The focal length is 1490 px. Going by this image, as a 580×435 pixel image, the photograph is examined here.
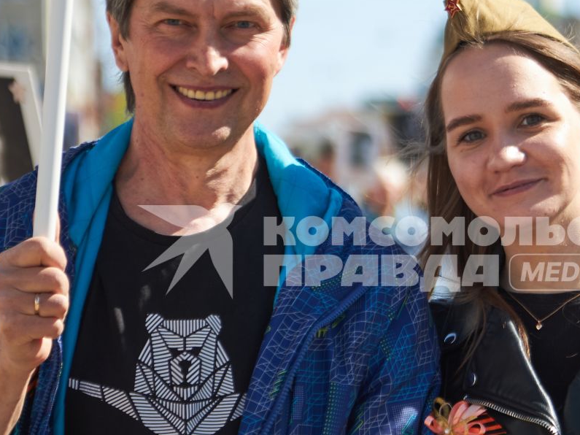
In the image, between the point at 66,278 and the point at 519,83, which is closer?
the point at 66,278

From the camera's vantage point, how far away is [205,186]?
2.74 metres

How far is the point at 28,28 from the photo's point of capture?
7966cm

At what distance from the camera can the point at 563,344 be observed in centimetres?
282

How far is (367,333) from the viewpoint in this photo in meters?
2.61

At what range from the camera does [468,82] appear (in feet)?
9.43

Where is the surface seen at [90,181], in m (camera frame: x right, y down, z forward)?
(-0.36, -0.07, 2.75)

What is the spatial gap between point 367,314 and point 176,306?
0.33 metres

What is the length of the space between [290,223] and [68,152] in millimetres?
456

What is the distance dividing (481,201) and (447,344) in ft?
0.93

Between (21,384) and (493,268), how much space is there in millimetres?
1002

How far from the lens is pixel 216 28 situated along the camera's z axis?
8.66ft

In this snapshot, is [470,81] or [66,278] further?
[470,81]

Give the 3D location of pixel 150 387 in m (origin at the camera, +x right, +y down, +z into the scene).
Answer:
(-0.24, 0.29, 2.57)

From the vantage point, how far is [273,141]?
2.93 m

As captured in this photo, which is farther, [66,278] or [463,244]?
[463,244]

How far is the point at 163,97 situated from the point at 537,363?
0.86 m

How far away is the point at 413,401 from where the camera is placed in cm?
259

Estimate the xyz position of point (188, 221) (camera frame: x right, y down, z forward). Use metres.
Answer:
(-0.18, 0.01, 2.70)

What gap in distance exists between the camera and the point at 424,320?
8.88 feet

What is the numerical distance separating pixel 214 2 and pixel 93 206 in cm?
42
